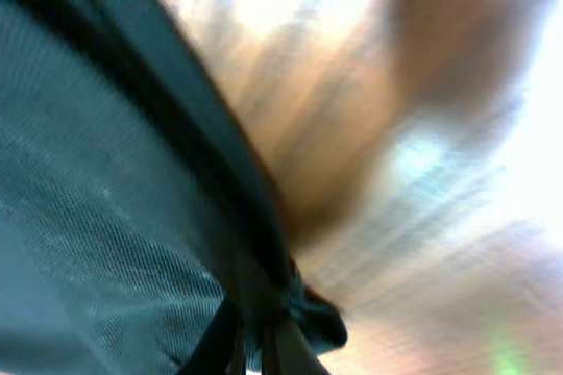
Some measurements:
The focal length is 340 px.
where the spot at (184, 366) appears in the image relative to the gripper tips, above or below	below
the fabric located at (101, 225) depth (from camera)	9.1 cm
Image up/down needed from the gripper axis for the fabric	up
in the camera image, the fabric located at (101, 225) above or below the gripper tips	above
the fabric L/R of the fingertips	left
